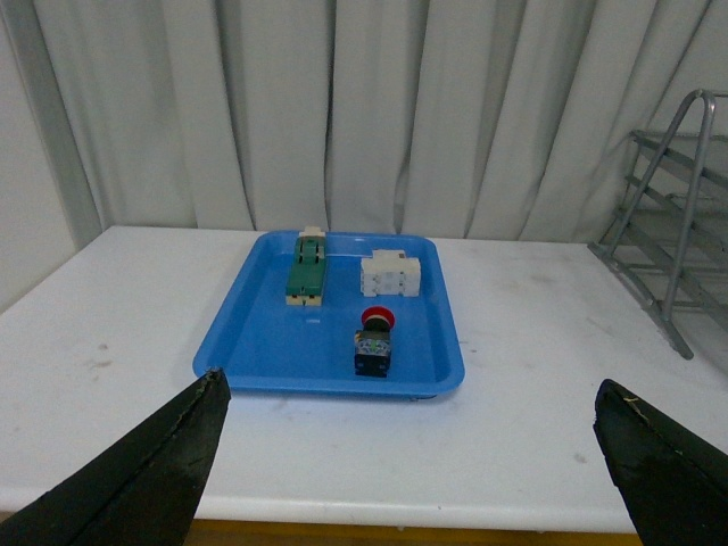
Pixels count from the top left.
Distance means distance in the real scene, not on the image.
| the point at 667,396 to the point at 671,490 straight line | 46.6 centimeters. |
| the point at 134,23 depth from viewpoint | 57.4 centimeters. |
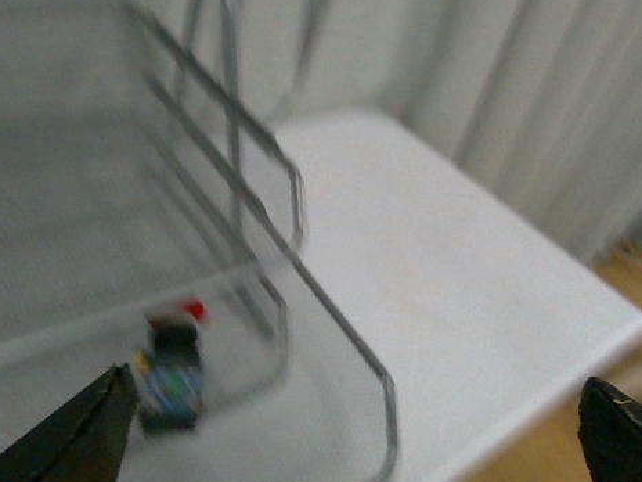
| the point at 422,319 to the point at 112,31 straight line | 40.2 centimeters. |
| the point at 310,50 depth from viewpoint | 66.0 centimeters. |
